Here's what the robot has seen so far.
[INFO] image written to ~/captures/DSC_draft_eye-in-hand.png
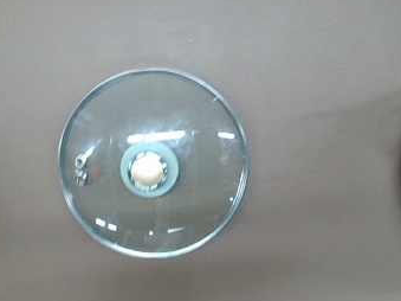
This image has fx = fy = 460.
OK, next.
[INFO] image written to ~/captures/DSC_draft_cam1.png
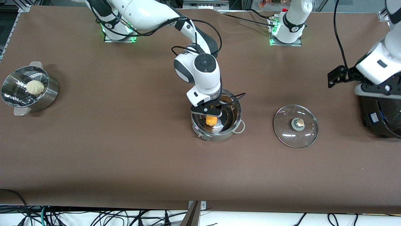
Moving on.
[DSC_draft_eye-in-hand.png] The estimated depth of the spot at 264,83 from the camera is 0.578m.
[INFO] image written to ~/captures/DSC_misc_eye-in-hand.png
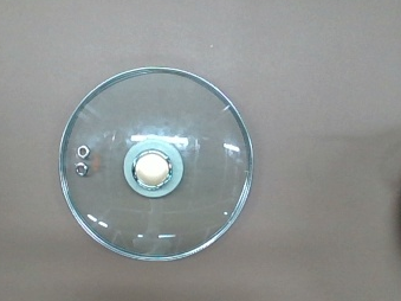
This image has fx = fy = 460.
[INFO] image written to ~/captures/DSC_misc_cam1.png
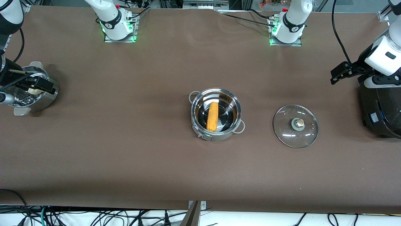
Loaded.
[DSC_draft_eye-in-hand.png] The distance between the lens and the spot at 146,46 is 0.570m.
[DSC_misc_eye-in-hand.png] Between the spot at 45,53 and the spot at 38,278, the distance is 0.283m.
